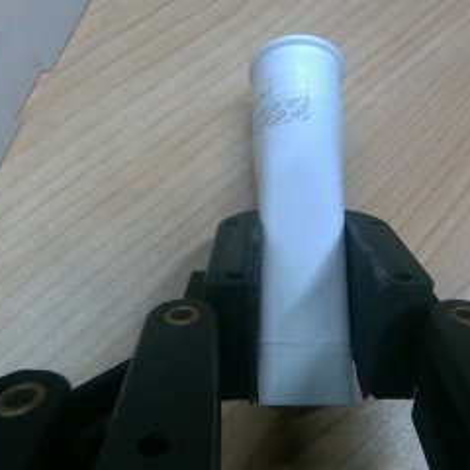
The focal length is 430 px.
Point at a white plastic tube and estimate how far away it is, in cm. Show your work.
Location: (296, 69)
Endpoints: (295, 36), (305, 404)
Size in the image = sqrt((305 - 295)^2 + (404 - 36)^2) = 368 px
Actual size: about 8.1 cm
Depth = focal length * actual size / size in the image = 430 * 8.1 / 368 = 9.5 cm
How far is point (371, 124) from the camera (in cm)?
13.0
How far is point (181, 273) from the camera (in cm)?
11.2
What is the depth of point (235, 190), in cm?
12.1
